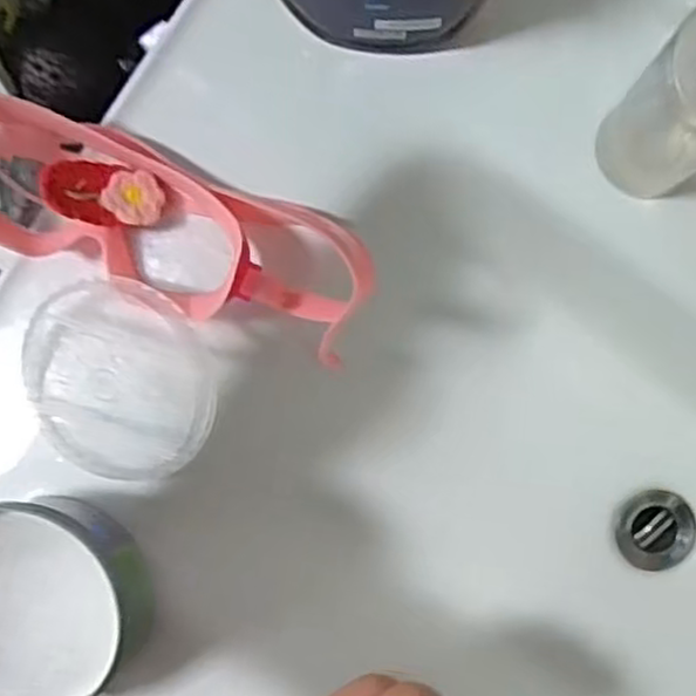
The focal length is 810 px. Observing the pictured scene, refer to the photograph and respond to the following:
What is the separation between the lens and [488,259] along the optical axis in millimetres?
535

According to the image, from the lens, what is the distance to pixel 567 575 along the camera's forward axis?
0.580 metres

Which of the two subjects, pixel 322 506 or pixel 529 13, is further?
pixel 322 506

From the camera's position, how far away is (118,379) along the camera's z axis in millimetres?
417

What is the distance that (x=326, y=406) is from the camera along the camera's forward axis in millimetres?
550

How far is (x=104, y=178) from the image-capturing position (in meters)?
0.421

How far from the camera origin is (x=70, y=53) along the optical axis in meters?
0.788

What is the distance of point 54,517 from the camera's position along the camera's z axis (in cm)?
39.0

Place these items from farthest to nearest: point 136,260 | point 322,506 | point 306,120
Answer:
point 322,506, point 306,120, point 136,260

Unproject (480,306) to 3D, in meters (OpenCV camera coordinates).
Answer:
(0.092, -0.026, 0.551)

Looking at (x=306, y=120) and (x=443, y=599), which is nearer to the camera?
(x=306, y=120)

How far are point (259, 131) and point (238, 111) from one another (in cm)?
1.6

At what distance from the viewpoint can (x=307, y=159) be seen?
19.27 inches

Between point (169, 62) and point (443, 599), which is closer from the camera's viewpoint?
point (169, 62)

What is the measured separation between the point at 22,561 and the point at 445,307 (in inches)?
11.65

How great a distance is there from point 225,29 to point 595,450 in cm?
35.7

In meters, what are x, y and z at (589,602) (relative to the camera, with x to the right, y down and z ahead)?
(0.183, 0.192, 0.573)

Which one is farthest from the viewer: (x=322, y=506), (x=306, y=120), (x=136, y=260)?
(x=322, y=506)

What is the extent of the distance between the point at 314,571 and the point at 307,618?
34mm

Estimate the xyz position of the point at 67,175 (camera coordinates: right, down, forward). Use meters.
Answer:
(-0.126, -0.076, 0.408)

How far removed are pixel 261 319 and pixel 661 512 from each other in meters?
0.320

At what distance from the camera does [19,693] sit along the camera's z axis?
1.289 feet

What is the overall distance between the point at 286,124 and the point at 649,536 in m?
0.363
